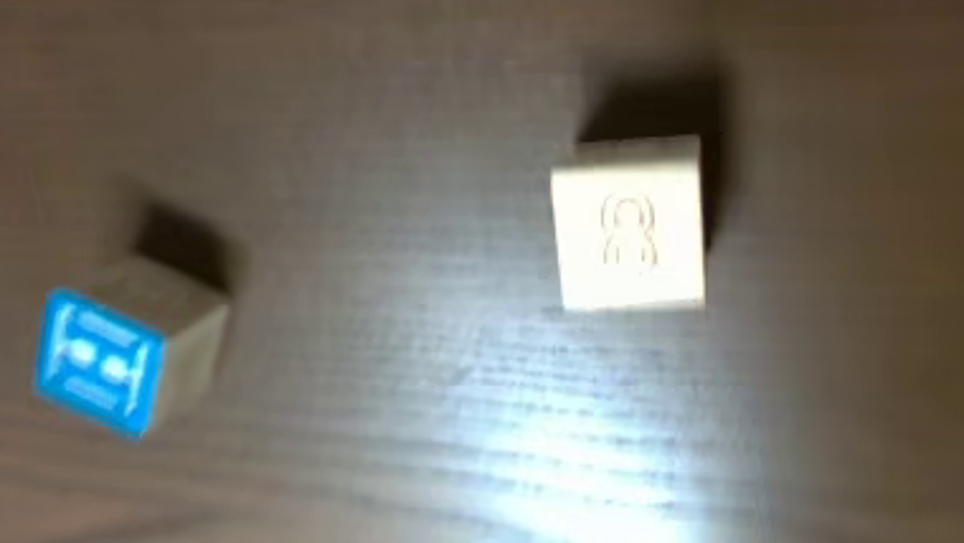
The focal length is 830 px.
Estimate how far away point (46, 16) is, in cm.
19.6
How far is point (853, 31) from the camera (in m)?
0.172
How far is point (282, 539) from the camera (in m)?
0.247
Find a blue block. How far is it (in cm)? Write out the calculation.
Pixel: (100, 359)
Edges: (42, 337), (158, 390)
Size in pixels = sqrt((158 - 42)^2 + (390 - 337)^2) = 128 px
True size: about 3.1 cm
Depth = focal length * true size / size in pixels = 830 * 3.1 / 128 = 20.1 cm
